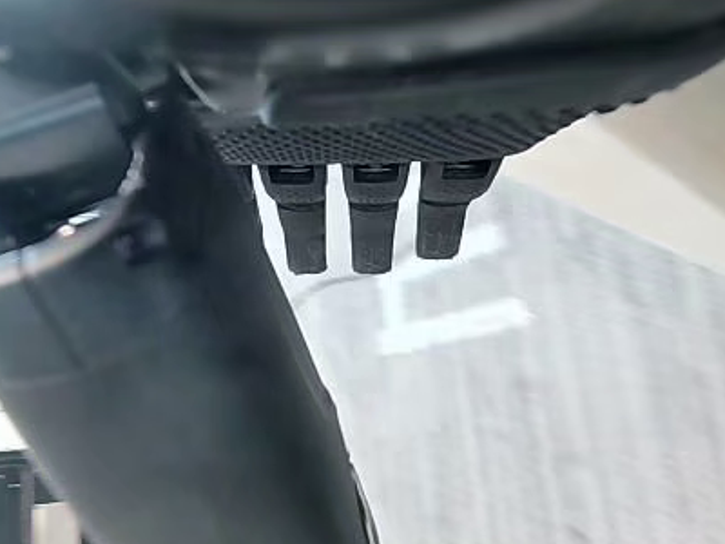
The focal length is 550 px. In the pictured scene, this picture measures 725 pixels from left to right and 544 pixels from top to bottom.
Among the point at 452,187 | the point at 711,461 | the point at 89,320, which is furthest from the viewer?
the point at 711,461

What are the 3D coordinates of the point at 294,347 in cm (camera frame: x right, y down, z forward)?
(-0.8, 0.9, 6.3)

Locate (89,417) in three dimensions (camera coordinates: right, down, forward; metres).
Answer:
(-0.026, 0.014, 0.050)

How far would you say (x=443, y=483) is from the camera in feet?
2.900

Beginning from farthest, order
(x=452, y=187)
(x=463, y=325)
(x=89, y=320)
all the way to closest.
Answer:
(x=463, y=325), (x=452, y=187), (x=89, y=320)

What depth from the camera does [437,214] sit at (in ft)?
0.494

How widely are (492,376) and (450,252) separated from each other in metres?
0.716

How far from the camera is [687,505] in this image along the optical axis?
62.2 cm

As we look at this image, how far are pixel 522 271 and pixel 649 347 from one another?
0.209 metres

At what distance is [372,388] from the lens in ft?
3.402

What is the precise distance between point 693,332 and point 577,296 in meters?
0.150

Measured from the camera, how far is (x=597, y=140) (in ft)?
0.918

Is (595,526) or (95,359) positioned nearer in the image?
(95,359)

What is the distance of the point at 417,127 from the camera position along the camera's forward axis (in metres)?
0.080

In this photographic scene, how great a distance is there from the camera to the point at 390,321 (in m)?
1.027

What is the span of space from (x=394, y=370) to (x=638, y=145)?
2.440 feet

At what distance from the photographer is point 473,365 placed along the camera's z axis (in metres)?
0.875

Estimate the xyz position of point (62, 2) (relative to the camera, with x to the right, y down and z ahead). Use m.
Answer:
(-0.025, -0.022, 0.046)

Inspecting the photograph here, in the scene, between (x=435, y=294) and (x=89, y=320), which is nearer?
(x=89, y=320)

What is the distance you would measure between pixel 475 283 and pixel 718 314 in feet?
1.120

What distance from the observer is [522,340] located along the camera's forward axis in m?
0.816

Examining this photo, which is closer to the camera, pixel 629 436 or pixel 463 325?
pixel 629 436
